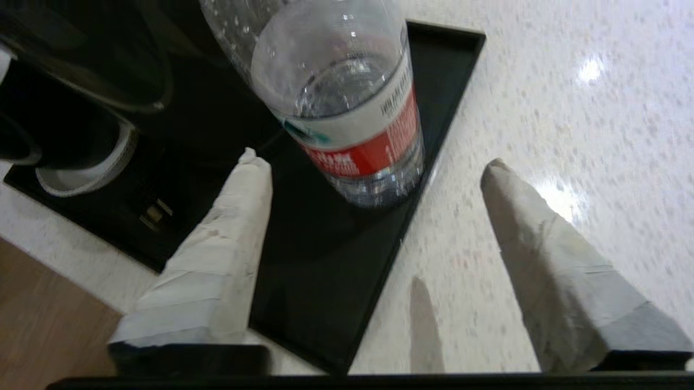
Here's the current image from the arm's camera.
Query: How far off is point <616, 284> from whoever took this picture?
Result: 7.2 cm
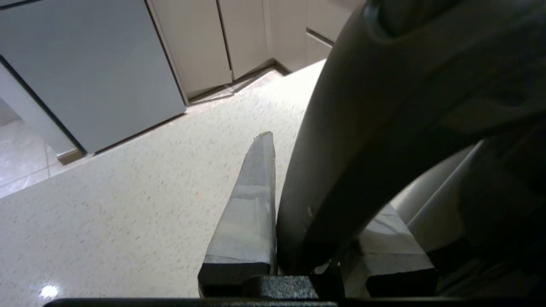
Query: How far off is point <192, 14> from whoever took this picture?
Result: 141.8 cm
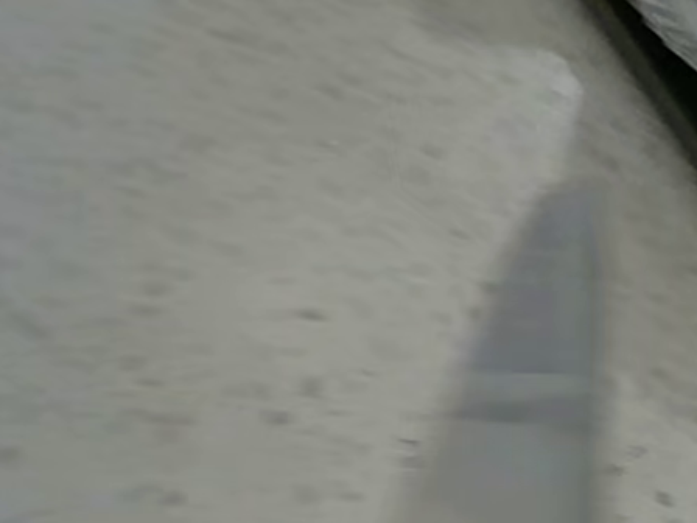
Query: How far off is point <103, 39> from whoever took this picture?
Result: 22.8 cm
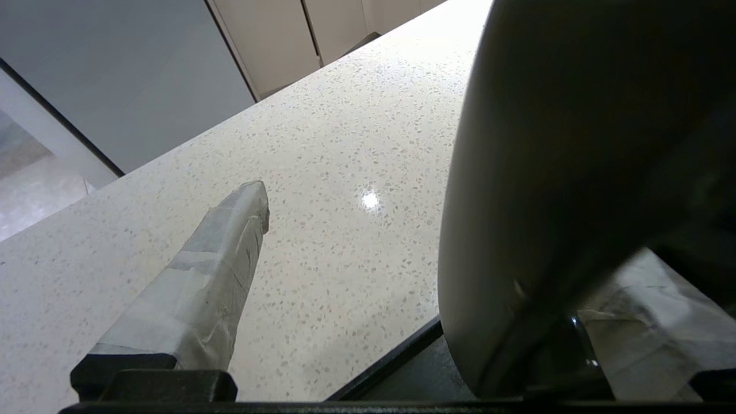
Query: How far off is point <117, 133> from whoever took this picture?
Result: 129.8 cm
